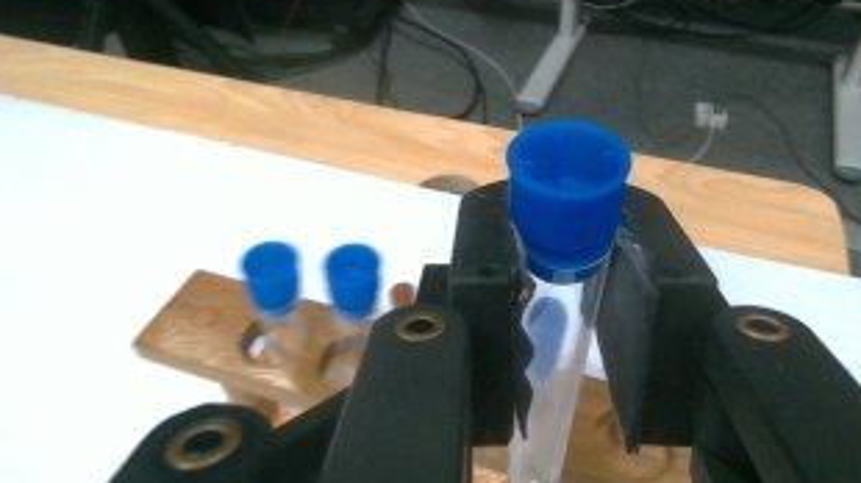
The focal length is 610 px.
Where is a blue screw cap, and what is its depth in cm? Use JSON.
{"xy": [351, 262], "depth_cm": 17.5}
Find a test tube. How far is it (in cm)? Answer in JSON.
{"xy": [567, 159], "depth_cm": 7.4}
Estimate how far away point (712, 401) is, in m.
0.071
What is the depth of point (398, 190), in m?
0.384
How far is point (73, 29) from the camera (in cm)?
143.2
